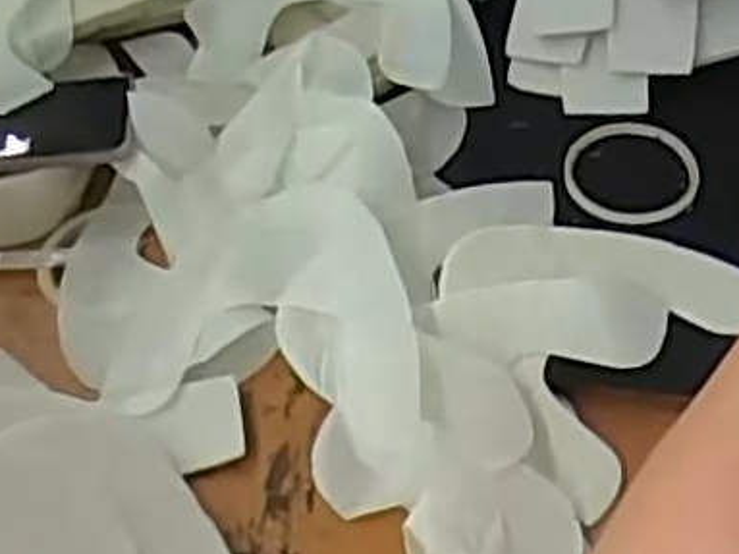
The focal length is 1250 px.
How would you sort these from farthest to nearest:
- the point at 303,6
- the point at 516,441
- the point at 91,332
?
the point at 303,6, the point at 91,332, the point at 516,441

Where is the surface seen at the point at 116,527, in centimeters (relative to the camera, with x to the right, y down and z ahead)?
(-12.4, 12.4, 61.2)

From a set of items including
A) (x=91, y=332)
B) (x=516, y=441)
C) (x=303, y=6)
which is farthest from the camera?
(x=303, y=6)

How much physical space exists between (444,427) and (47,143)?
0.32 metres

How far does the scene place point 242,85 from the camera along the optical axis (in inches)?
32.92

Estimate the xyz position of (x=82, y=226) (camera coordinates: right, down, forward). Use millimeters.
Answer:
(-186, -32, 808)

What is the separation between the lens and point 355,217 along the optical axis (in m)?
0.75

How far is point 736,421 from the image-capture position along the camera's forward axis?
0.38 m

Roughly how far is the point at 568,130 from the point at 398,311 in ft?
0.67

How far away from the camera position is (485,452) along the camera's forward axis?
0.66 metres

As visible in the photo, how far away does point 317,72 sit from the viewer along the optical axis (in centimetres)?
80.2

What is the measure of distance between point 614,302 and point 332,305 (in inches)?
6.36

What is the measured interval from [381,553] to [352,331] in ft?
0.42

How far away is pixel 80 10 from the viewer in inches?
33.47

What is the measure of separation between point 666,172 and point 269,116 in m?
0.25

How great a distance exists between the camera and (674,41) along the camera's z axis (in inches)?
31.68

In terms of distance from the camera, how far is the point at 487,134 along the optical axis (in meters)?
0.82

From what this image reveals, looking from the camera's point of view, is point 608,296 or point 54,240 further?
point 54,240

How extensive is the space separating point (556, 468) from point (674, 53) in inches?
11.83

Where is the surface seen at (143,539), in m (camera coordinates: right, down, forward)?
(-0.112, 0.131, 0.619)

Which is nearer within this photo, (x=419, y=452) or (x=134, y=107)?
(x=419, y=452)

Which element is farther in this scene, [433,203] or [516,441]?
[433,203]

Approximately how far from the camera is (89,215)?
2.665 ft
